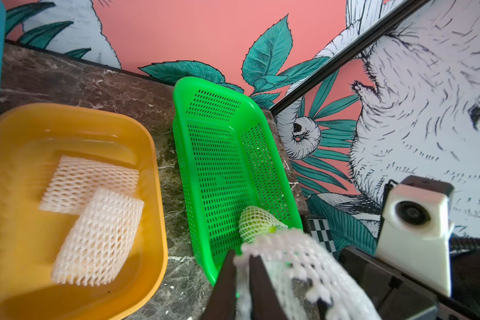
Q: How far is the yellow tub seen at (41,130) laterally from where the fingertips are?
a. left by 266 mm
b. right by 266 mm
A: a.
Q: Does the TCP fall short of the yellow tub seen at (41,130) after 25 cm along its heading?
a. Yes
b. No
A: b.
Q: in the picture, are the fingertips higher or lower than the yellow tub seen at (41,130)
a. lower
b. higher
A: a.
